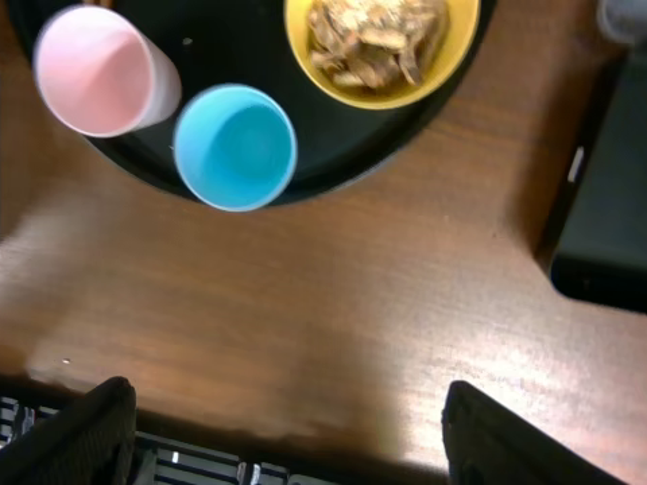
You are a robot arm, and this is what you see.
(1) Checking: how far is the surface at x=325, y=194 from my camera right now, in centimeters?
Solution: about 36.2 cm
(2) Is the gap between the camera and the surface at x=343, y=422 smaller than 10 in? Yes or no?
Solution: no
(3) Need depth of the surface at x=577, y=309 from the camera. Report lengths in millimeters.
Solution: about 384 mm
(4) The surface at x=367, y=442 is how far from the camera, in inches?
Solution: about 16.7 in
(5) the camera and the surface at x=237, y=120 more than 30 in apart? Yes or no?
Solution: no
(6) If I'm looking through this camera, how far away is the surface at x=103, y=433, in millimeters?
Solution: about 77 mm
